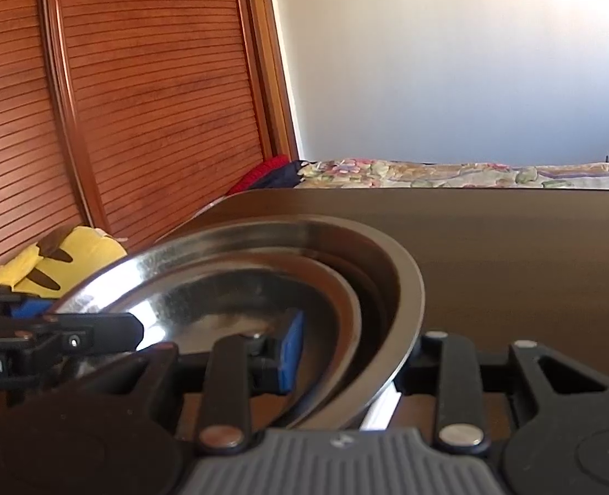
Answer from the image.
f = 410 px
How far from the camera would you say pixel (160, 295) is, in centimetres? 18.1 centimetres
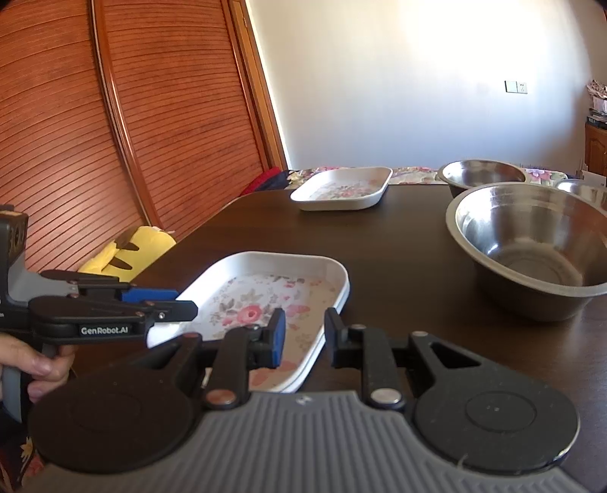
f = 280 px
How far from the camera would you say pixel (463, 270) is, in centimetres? 21.9 centimetres
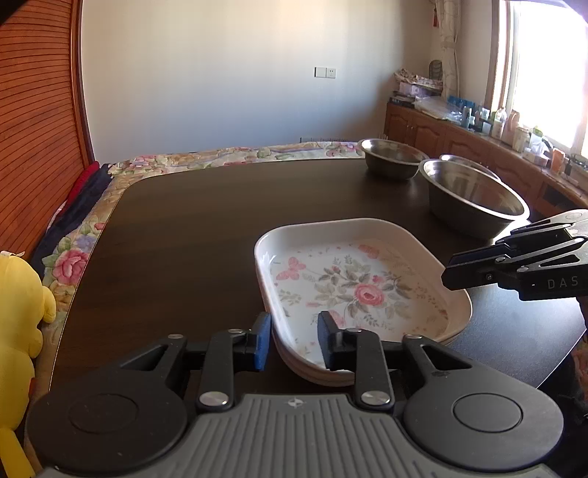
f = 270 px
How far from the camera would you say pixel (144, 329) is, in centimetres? 17.8 centimetres
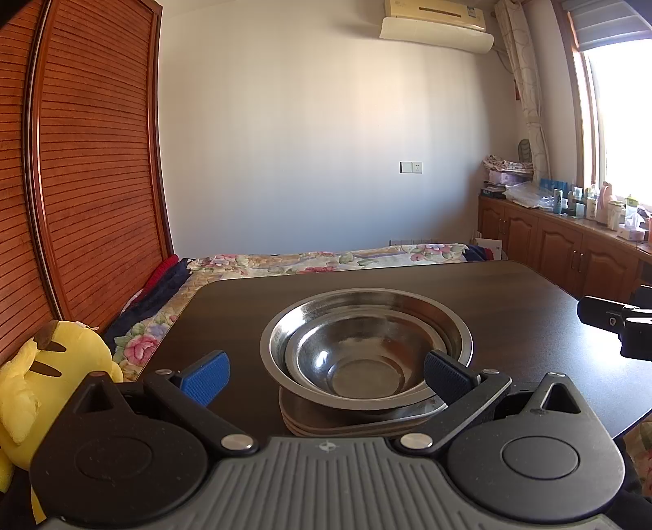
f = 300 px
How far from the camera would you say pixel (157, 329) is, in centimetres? 76.6 centimetres
